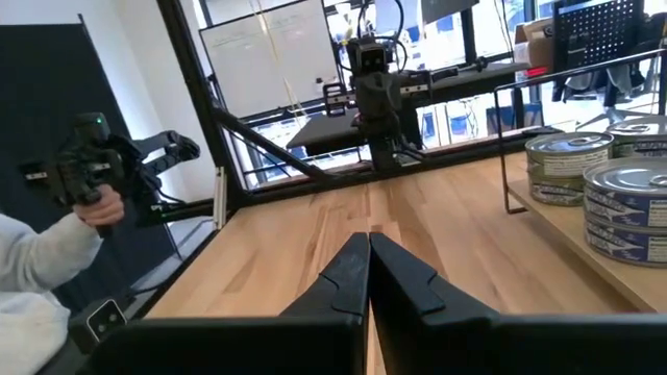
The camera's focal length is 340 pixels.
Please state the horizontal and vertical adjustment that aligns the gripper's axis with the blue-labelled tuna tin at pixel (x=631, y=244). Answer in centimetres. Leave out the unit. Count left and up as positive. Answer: (-22.1, -8.1)
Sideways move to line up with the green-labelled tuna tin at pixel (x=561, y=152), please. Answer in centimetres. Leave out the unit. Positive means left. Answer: -23.1
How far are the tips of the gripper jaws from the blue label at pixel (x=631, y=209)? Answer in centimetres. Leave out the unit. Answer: 26.3
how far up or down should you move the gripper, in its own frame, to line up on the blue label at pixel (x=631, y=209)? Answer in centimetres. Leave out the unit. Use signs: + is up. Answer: -5.2
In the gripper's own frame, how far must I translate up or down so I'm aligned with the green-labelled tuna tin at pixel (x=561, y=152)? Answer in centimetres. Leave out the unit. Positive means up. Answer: -3.8
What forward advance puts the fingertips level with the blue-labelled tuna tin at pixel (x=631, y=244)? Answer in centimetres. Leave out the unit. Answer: 14.1
